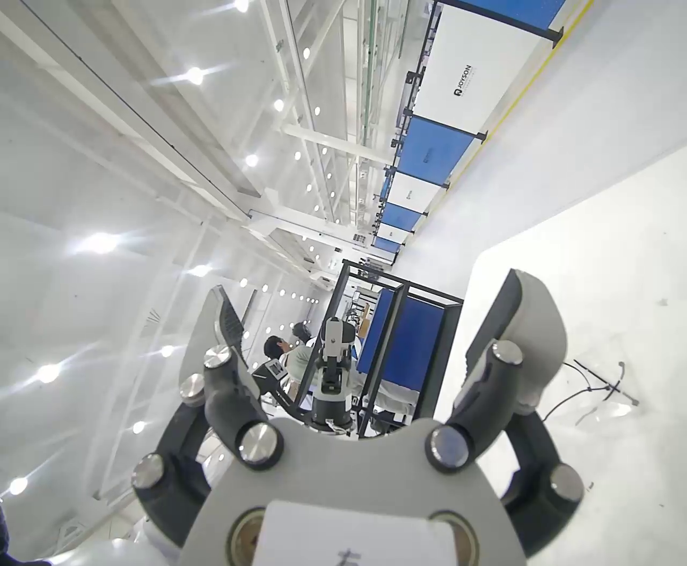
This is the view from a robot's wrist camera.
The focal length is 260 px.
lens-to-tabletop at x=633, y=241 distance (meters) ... 0.29
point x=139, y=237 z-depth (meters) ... 3.08
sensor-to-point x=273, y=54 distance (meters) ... 3.77
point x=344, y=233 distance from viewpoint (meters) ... 5.62
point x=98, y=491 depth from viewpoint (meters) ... 3.18
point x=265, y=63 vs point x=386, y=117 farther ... point x=386, y=117
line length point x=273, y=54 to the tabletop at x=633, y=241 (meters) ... 5.03
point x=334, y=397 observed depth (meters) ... 0.34
